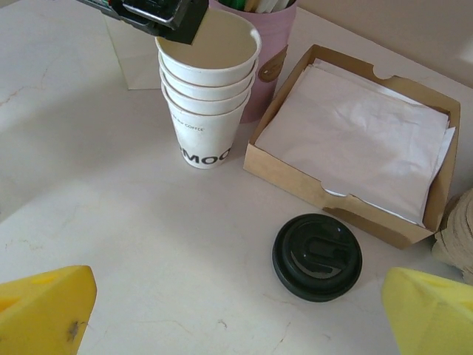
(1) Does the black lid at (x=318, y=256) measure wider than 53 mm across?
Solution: Yes.
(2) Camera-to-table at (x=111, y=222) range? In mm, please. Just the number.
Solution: 320
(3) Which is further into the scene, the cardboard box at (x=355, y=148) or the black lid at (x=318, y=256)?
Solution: cardboard box
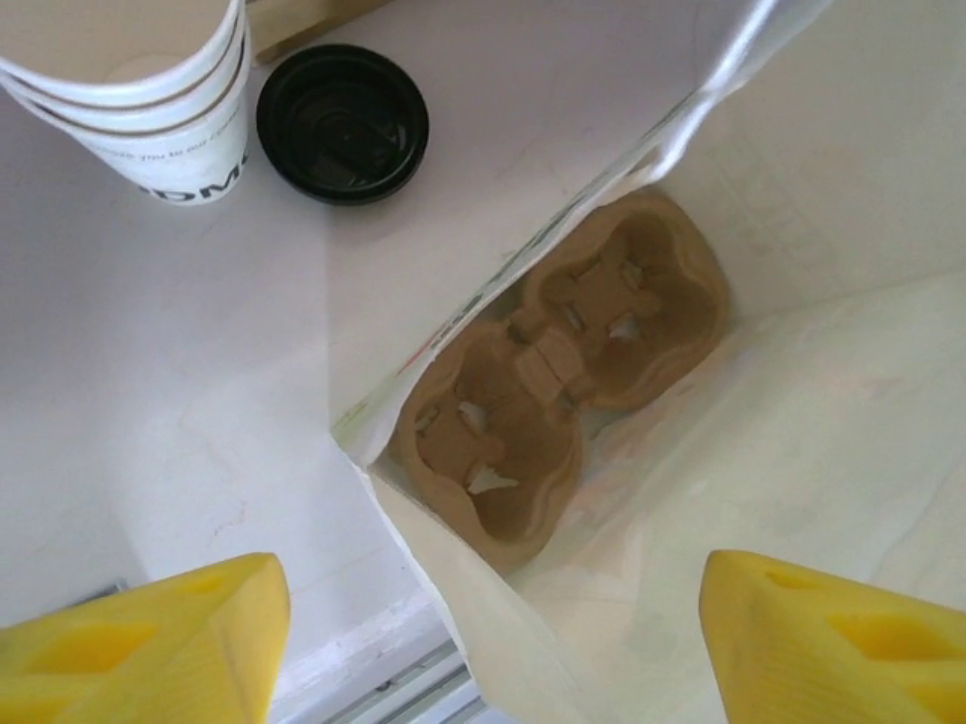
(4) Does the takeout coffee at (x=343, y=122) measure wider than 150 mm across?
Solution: No.
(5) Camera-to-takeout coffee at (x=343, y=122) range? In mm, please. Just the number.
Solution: 331
